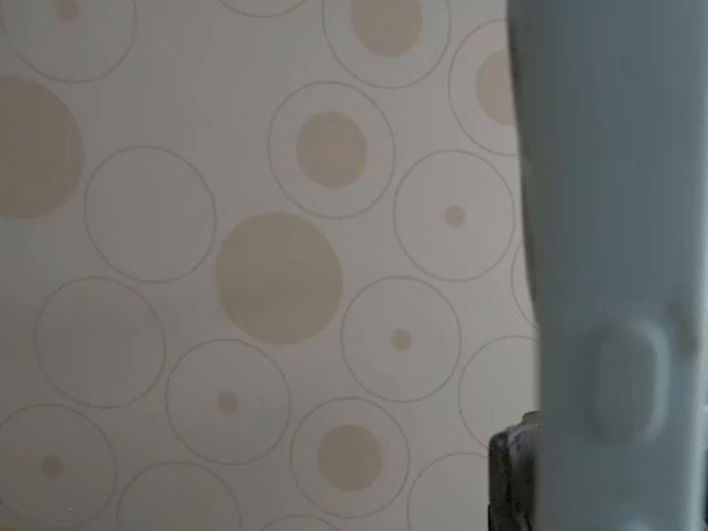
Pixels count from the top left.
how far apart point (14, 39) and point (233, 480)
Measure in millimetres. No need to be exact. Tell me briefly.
Straight line: 373 mm.
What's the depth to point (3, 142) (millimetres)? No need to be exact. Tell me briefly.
740 mm.
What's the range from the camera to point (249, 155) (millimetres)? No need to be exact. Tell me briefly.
Close to 700 mm.
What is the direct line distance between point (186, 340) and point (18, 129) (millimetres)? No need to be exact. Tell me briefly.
About 200 mm apart.
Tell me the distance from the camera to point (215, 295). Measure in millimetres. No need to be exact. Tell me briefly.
About 707 mm.
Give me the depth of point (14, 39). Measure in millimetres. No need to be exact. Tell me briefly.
738 mm, roughly.
